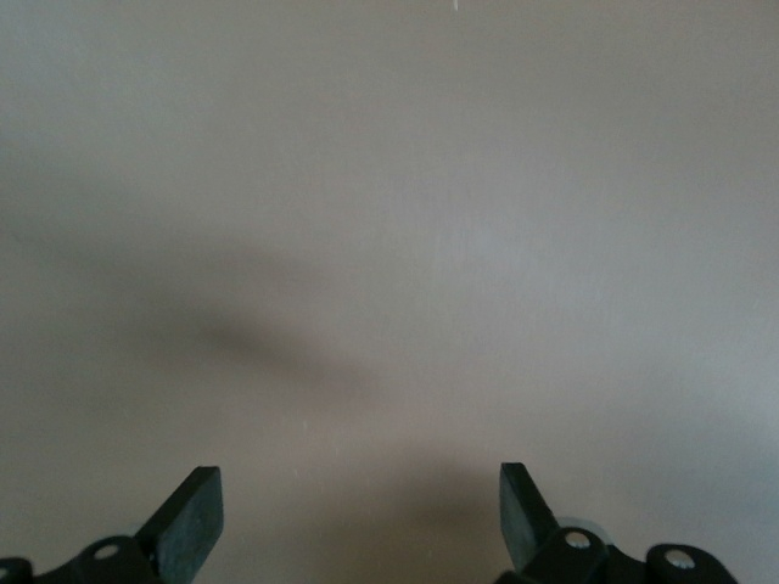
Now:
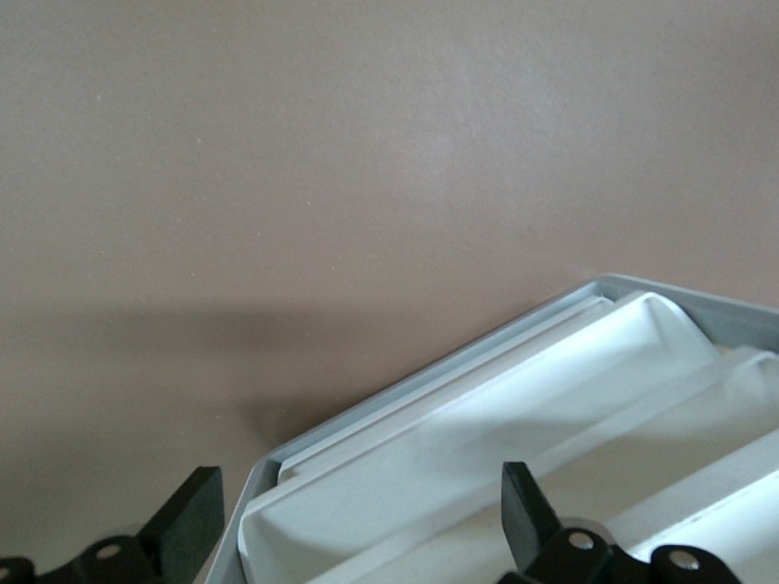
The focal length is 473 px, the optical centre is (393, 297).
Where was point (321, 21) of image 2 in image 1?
[498, 433]
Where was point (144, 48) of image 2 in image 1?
[357, 405]
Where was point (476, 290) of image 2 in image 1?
out of view
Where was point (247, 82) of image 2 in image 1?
[423, 455]
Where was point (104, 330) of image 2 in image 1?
out of view
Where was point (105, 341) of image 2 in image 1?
out of view
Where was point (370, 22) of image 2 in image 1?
[532, 445]
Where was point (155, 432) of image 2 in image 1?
out of view
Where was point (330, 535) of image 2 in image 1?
out of view
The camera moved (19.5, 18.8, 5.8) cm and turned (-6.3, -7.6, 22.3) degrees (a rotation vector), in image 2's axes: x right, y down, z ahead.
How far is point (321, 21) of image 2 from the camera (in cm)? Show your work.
In image 1: (498, 433)
Lens distortion: small
Without the rotation = (498, 433) rotated by (6.3, 7.6, -22.3) degrees = (597, 321)
Disparity in y = 321 − 21 = 300 px
Pixels from centre = 321 − 297 = 24 px
Depth = (focal length × move down − pixels from centre × move ahead) ÷ disparity = (473 × 18.8 − 24 × 5.8) ÷ 300 = (8892.4 − 139.2) ÷ 300 = 8753.2 ÷ 300 = 29.2 cm
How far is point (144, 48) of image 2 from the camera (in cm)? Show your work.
In image 1: (357, 405)
Lens distortion: small
Without the rotation = (357, 405) rotated by (6.3, 7.6, -22.3) degrees = (452, 346)
Disparity in x = 452 − 144 = 308 px
Pixels from centre = 452 − 393 = 59 px
Depth = (focal length × move right − pixels from centre × move ahead) ÷ disparity = (473 × 19.5 − 59 × 5.8) ÷ 308 = (9223.5 − 342.2) ÷ 308 = 8881.3 ÷ 308 = 28.8 cm
